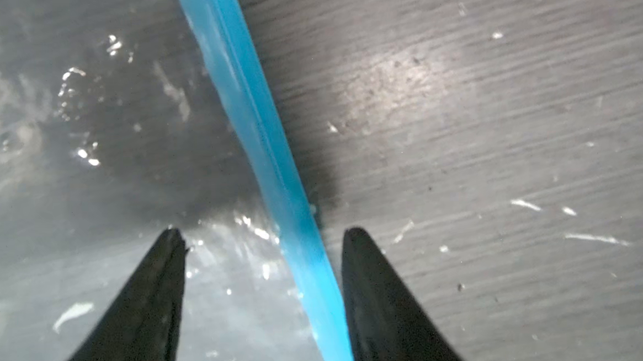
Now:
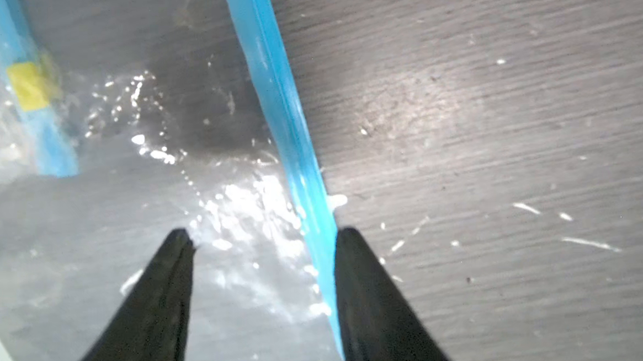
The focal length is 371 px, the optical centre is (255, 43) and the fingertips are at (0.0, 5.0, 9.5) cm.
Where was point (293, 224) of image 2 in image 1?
[270, 242]
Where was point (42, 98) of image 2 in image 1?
out of view
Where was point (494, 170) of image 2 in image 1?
[489, 164]
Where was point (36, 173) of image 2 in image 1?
out of view
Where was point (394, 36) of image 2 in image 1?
[367, 9]
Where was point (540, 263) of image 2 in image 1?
[540, 263]
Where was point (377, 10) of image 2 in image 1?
out of view
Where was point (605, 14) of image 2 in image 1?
out of view
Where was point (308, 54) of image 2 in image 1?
[260, 38]
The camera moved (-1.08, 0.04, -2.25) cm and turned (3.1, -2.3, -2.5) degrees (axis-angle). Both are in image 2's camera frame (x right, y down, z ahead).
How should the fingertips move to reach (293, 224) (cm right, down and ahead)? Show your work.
Same point in image 1: (270, 242)
Lens distortion: small
With the camera's turn undone = (270, 242) rotated by (-3.1, 2.3, 2.5) degrees = (276, 270)
Disparity in y = 270 - 224 = 46 px
Pixels from centre = 270 - 43 = 227 px
Depth = (focal length × move down - pixels from centre × move ahead) / disparity = (371 × 0.04 - 227 × (-2.25)) / 46 = (14.84 - (-510.75)) / 46 = 525.59 / 46 = 11.4 cm
Right of the camera ≈ 1.2 cm
Down from the camera ≈ 5.2 cm
Offset = (right, down, depth) - fingertips = (1.2, 5.2, 11.4) - (0.0, 5.0, 9.5) = (1.2, 0.2, 1.9) cm
Would the fingertips close on that exact spot? no
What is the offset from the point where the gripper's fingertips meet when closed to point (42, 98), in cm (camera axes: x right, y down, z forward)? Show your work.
Same point in image 1: out of view, so can't triangulate
Depth ≈ 11.0 cm
Right of the camera = (x - centre x) × depth / focal length = (42 - 255) × 11.0 / 371 = -6.3 cm
Down from the camera = (y - centre y) × depth / focal length = (98 - 43) × 11.0 / 371 = 1.6 cm
Offset = (right, down, depth) - fingertips = (-6.3, 1.6, 11.0) - (0.0, 5.0, 9.5) = (-6.3, -3.4, 1.5) cm
Would the fingertips close on that exact spot? no
